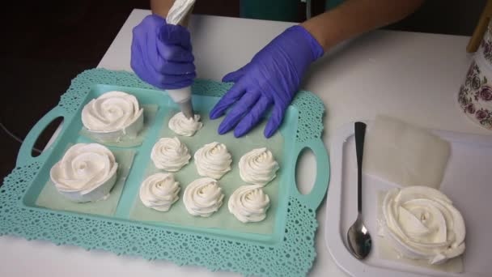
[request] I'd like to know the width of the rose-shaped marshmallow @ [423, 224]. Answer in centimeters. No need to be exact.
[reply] 10
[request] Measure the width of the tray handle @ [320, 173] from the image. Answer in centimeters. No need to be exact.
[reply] 4
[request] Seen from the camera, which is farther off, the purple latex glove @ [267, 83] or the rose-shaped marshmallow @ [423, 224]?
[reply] purple latex glove
